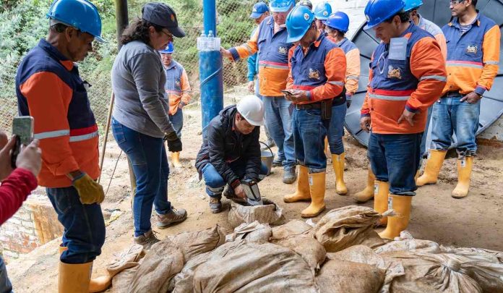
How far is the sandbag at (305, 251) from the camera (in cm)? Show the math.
Opposite edges: (276, 241), (317, 272)
Physical size ≈ 30.6 cm
Size in pixels = √((317 − 276)² + (272 − 241)²) = 51 px
Focal length ≈ 380 px
Depth = focal length × physical size ÷ size in pixels = 380 × 30.6 ÷ 51 = 228.0 cm
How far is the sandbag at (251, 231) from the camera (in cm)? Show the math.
Opposite edges: (226, 235), (271, 236)
Physical size ≈ 30.3 cm
Size in pixels = √((271 − 226)² + (236 − 235)²) = 45 px
Depth = focal length × physical size ÷ size in pixels = 380 × 30.3 ÷ 45 = 255.9 cm
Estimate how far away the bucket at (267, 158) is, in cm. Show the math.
Opposite edges: (264, 142), (267, 175)
Physical size ≈ 38.1 cm
Size in pixels = √((267 − 264)² + (175 − 142)²) = 33 px
Depth = focal length × physical size ÷ size in pixels = 380 × 38.1 ÷ 33 = 438.7 cm
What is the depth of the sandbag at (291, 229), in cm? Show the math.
Opposite edges: (270, 237), (312, 227)
Physical size ≈ 30.3 cm
Size in pixels = √((312 − 270)² + (237 − 227)²) = 43 px
Depth = focal length × physical size ÷ size in pixels = 380 × 30.3 ÷ 43 = 267.8 cm
